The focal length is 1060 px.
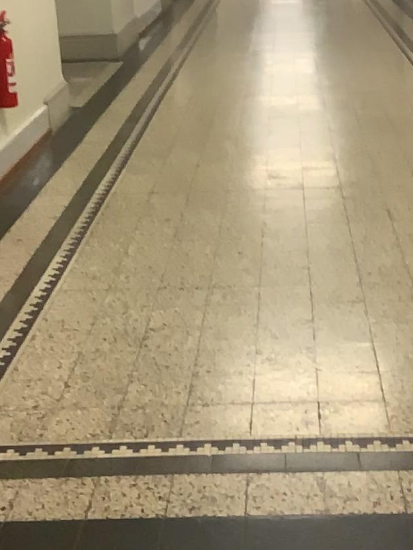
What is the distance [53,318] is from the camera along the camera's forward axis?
400 cm

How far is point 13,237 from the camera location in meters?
4.91

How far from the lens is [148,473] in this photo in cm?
294

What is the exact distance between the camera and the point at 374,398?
3.28 m

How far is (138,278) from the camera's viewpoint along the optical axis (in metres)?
4.37

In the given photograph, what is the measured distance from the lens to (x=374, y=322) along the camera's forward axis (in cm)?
382

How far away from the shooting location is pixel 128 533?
8.80 feet
